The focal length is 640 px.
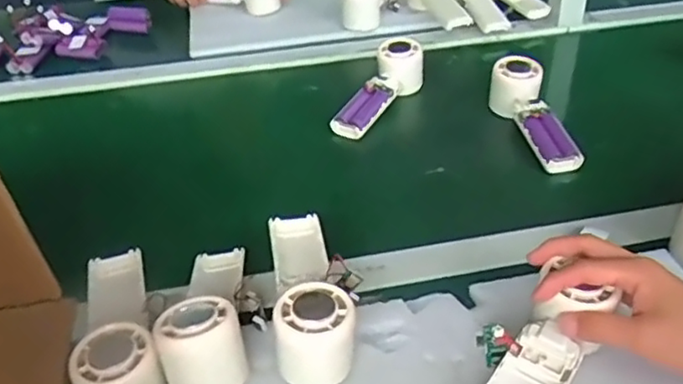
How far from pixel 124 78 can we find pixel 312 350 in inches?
22.69

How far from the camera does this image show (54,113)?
923 millimetres

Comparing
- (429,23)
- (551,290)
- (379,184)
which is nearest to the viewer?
(551,290)

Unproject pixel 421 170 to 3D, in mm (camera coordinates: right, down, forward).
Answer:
(85, -23, 675)

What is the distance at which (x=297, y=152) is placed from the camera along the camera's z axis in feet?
2.338

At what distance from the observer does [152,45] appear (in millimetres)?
1011

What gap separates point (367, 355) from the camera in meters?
0.478

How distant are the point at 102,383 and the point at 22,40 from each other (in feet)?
2.168

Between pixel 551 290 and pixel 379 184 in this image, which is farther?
pixel 379 184

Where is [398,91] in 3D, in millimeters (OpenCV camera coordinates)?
(70, -123, 783)

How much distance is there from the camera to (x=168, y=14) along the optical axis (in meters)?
1.038

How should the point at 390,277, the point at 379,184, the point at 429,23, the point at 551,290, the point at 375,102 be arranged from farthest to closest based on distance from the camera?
the point at 429,23 > the point at 375,102 > the point at 379,184 > the point at 390,277 > the point at 551,290

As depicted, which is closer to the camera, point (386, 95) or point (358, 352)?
point (358, 352)

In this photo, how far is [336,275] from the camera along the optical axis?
0.509 meters

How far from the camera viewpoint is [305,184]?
2.295 ft

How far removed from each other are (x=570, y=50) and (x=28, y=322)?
0.797 metres

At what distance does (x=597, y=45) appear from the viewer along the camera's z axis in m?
0.934

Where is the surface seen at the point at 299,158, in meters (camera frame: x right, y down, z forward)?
(-0.046, -0.037, 0.705)

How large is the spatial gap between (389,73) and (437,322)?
36.8cm

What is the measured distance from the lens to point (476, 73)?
841mm

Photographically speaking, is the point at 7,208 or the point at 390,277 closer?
the point at 7,208

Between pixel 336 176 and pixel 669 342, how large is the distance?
0.376m

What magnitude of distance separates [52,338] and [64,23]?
0.606m
